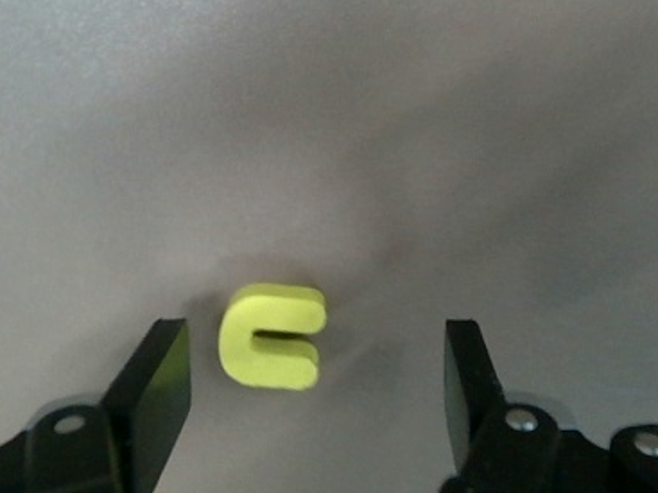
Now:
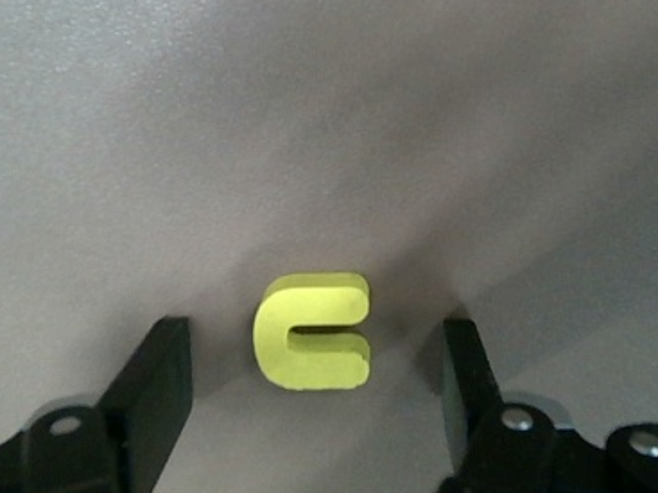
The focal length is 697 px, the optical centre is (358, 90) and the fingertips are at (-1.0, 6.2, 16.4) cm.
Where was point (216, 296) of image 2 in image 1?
[190, 298]
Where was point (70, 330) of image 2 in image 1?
[61, 329]
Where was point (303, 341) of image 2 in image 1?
[263, 343]
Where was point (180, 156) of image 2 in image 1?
[175, 168]
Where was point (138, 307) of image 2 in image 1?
[124, 307]
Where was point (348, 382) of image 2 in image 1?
[298, 384]
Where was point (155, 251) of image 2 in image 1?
[142, 255]
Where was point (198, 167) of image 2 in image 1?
[191, 179]
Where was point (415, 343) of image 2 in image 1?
[357, 353]
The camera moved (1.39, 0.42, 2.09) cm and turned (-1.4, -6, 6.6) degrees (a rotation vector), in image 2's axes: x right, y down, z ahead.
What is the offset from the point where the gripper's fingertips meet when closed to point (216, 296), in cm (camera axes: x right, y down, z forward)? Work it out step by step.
Match in image 1: (190, 298)
Lens distortion: small
Corrected for the turn = (190, 298) rotated by (1.4, 6, -6.6) degrees = (290, 289)
Disparity in x = 290 − 216 = 74 px
Pixels from centre = 290 − 358 = -68 px
Depth = (focal length × move right − pixels from centre × move ahead) / disparity = (697 × 1.39 − (-68) × 2.09) / 74 = (968.83 − (-142.12)) / 74 = 1110.95 / 74 = 15.0 cm
Right of the camera = (x − centre x) × depth / focal length = (216 − 358) × 15.0 / 697 = -3.1 cm
Down from the camera = (y − centre y) × depth / focal length = (296 − 90) × 15.0 / 697 = 4.4 cm
Offset = (right, down, depth) − fingertips = (-3.1, 4.4, 15.0) − (-1.0, 6.2, 16.4) = (-2.1, -1.8, -1.4) cm
Would closing now pinch that exact spot? no
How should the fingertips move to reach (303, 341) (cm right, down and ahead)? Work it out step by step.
Match in image 1: (263, 343)
Lens distortion: small
Corrected for the turn = (263, 343) rotated by (1.4, 6, -6.6) degrees = (365, 327)
Disparity in x = 365 − 303 = 62 px
Pixels from centre = 365 − 358 = 7 px
Depth = (focal length × move right − pixels from centre × move ahead) / disparity = (697 × 1.39 − 7 × 2.09) / 62 = (968.83 − 14.63) / 62 = 954.2 / 62 = 15.4 cm
Right of the camera = (x − centre x) × depth / focal length = (303 − 358) × 15.4 / 697 = -1.2 cm
Down from the camera = (y − centre y) × depth / focal length = (341 − 90) × 15.4 / 697 = 5.5 cm
Offset = (right, down, depth) − fingertips = (-1.2, 5.5, 15.4) − (-1.0, 6.2, 16.4) = (-0.2, -0.7, -1.0) cm
Would closing now pinch that exact spot? yes
